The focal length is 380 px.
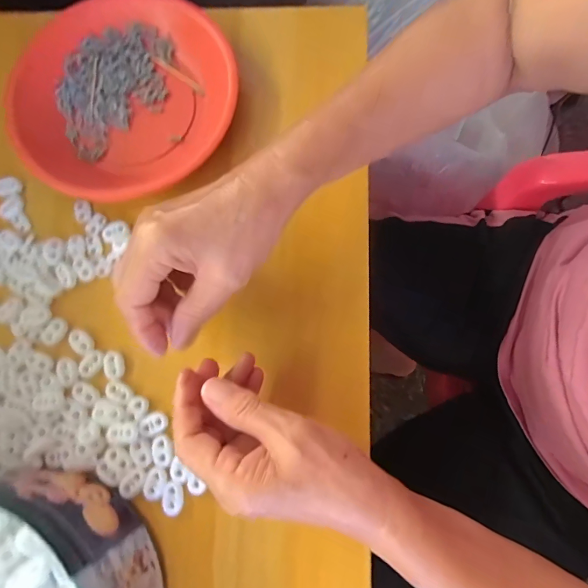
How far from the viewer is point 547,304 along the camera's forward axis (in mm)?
333

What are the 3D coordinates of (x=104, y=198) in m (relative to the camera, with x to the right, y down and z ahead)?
(-0.153, -0.076, 0.320)

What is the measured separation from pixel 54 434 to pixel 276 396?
0.17m

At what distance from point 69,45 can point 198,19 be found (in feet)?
0.41

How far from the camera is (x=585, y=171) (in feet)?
1.16

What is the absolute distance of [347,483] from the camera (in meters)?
0.21

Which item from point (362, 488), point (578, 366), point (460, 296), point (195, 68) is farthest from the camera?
point (460, 296)

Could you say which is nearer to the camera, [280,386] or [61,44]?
[280,386]

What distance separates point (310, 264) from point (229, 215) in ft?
0.36

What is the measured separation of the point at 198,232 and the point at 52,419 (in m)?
0.20

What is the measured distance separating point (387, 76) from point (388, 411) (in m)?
0.67

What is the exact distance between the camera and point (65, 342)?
0.32 meters

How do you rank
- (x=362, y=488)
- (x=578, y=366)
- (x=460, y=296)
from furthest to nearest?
1. (x=460, y=296)
2. (x=578, y=366)
3. (x=362, y=488)

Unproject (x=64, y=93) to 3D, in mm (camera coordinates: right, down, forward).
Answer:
(-207, -182, 364)

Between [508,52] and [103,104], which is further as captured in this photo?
[103,104]

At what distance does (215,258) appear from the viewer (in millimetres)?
226

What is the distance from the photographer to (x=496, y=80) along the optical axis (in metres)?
0.26

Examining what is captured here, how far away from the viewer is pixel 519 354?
35.8 cm

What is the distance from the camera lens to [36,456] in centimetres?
29.7

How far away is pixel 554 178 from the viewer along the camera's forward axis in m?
0.36

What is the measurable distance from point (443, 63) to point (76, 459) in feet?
1.27

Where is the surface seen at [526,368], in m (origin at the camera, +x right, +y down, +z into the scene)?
(0.224, 0.072, 0.350)

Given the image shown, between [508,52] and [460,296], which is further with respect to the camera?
[460,296]
